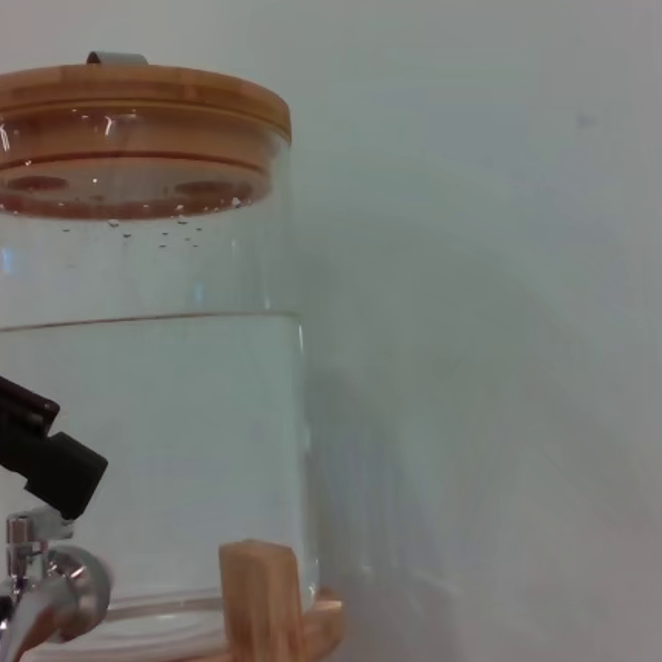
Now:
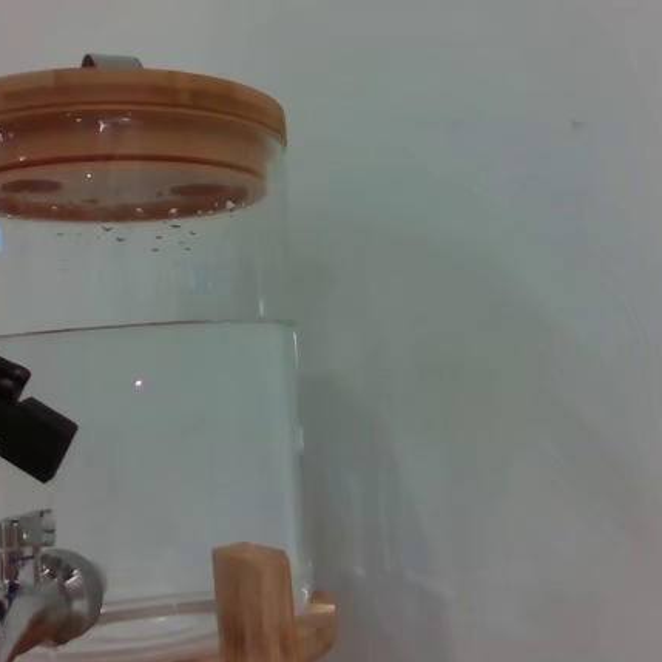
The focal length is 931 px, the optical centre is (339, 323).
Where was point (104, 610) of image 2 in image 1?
[111, 607]
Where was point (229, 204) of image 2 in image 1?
[235, 201]
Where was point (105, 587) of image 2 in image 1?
[113, 583]
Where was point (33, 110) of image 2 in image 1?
[39, 107]
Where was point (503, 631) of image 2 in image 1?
[509, 628]
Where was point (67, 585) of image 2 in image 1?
[74, 581]
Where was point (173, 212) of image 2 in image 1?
[179, 208]
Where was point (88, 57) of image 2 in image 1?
[94, 55]
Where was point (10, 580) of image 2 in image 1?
[18, 576]
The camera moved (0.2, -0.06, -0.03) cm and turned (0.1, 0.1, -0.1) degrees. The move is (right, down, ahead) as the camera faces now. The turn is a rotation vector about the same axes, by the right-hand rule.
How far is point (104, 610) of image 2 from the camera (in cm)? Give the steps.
Match in image 1: (111, 607)
Lens distortion: small
Without the rotation = (111, 607) rotated by (-0.1, -0.1, 0.1) degrees = (109, 608)
Disparity in x = 109 − 104 = 5 px, too small to triangulate
Depth by eye ≈ 35.1 cm
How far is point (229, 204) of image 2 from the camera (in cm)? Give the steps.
Match in image 1: (235, 201)
Lens distortion: small
Without the rotation = (235, 201) rotated by (-0.1, -0.1, 0.1) degrees = (234, 202)
Disparity in x = 234 − 229 = 5 px, too small to triangulate
Depth by eye ≈ 38.5 cm
